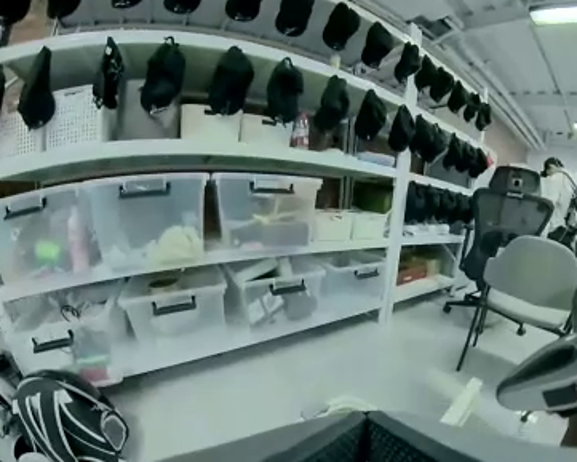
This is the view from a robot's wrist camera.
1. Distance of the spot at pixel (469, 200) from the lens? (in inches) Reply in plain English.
In camera coordinates, the spot at pixel (469, 200) has a depth of 62.4 in.
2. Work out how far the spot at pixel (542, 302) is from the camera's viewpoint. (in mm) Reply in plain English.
The distance between the lens and the spot at pixel (542, 302) is 561 mm.
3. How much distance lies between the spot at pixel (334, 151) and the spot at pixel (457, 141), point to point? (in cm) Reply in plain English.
From the spot at pixel (334, 151) to the spot at pixel (457, 141) it is 97.6 cm.
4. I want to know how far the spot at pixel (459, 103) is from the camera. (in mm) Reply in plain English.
Along the camera's viewing axis, the spot at pixel (459, 103) is 1369 mm out.
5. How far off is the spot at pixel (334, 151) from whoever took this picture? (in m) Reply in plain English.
The distance from the camera to the spot at pixel (334, 151) is 1.180 m.
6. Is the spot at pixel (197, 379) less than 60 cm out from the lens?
No.
